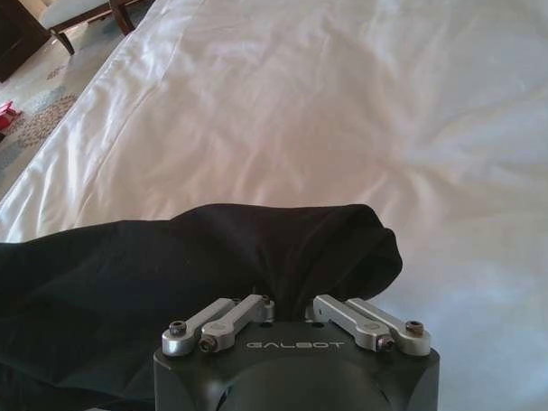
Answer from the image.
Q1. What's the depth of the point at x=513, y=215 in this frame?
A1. 27.1 cm

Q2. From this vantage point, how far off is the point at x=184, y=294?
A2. 25.9 cm

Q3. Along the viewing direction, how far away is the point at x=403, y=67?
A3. 41.5 cm

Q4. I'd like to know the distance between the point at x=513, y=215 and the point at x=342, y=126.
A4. 19.5 cm

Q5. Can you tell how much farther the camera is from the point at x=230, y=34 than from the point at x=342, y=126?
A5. 23.4 cm

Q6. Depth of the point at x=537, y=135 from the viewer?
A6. 30.6 cm

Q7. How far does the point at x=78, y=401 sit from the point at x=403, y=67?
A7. 47.0 cm

